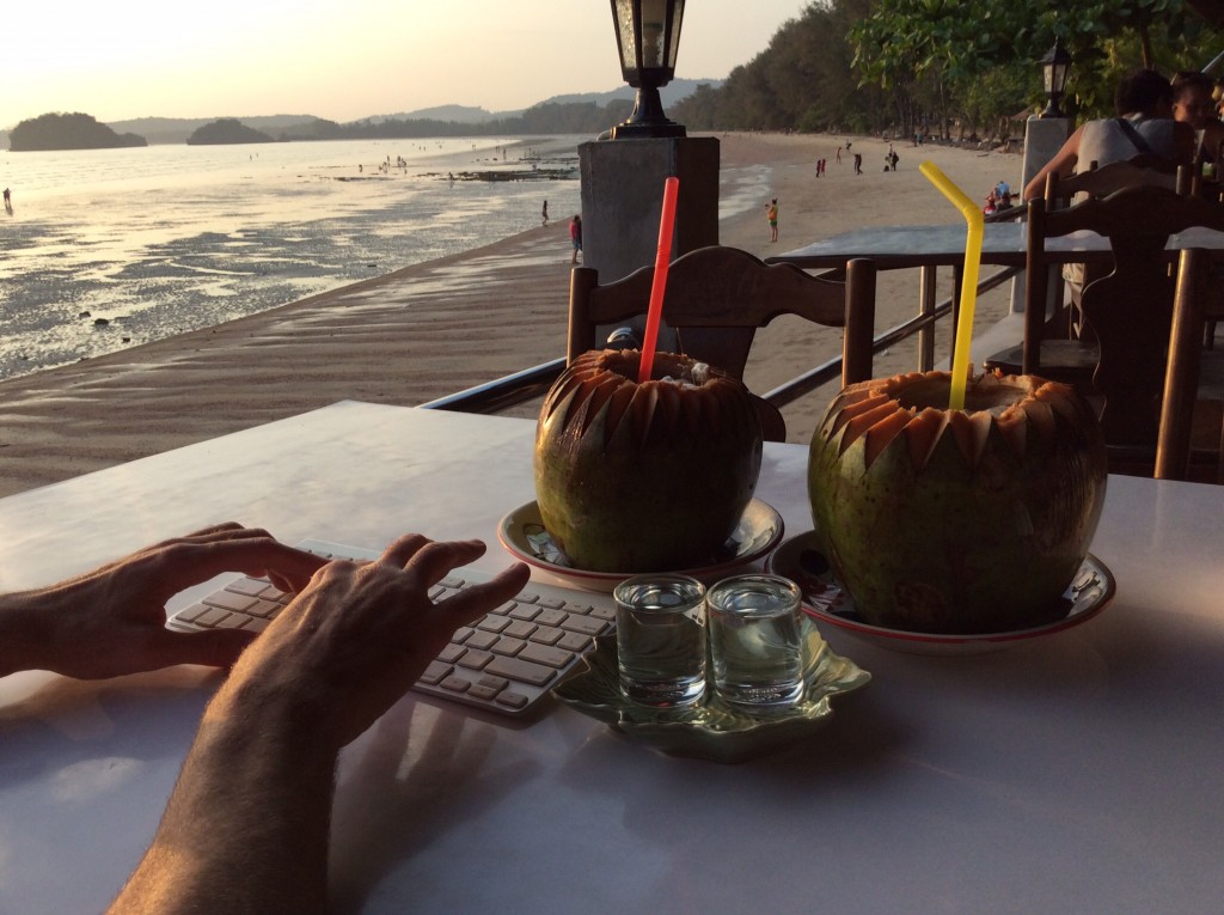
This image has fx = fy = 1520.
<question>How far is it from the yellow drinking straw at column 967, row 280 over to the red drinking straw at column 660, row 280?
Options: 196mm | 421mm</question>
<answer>196mm</answer>
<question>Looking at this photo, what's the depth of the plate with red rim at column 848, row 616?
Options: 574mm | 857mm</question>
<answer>857mm</answer>
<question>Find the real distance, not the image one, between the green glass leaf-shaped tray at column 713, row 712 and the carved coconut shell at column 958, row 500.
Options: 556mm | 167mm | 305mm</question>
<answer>167mm</answer>
